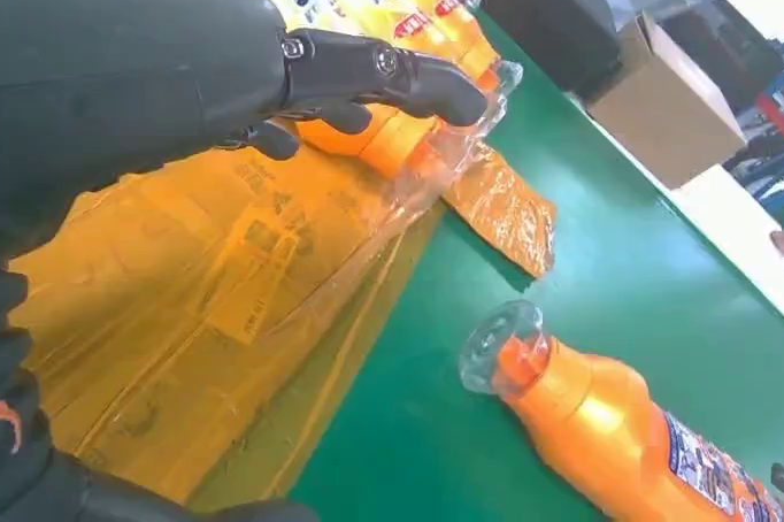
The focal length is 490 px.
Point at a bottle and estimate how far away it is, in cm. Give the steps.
Pixel: (653, 475)
Opposite edges: (579, 490), (655, 404)
Size in the image = √((655 − 579)² + (490 − 404)²) = 115 px
Real size ≈ 6.5 cm
Distance = focal length × real size ÷ size in the image = 490 × 6.5 ÷ 115 = 27.7 cm
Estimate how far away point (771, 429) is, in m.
0.527
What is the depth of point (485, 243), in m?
0.403
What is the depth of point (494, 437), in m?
0.296
